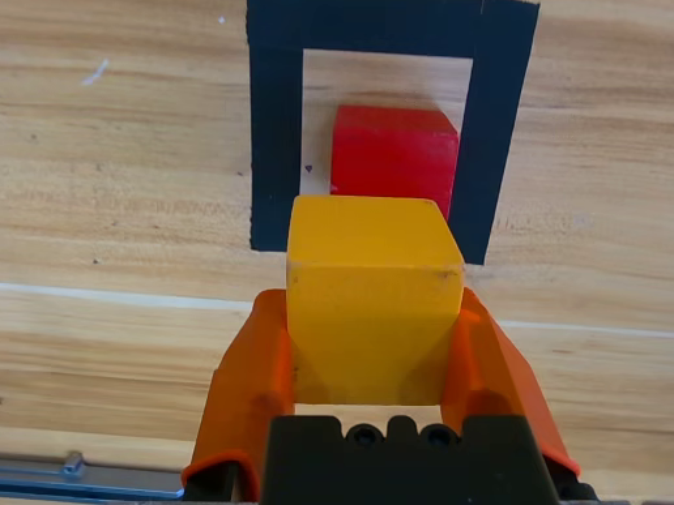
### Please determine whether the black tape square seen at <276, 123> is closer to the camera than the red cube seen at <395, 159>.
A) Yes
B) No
B

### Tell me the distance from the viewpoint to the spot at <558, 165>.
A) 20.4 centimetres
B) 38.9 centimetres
A

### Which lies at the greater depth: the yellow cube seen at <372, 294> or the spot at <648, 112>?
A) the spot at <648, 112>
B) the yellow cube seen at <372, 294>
A

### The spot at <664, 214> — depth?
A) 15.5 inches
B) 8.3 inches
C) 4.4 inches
B

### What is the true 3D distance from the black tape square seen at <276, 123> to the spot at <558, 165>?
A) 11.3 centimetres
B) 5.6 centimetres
A

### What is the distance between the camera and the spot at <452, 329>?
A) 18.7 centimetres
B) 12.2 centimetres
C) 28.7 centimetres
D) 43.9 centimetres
B

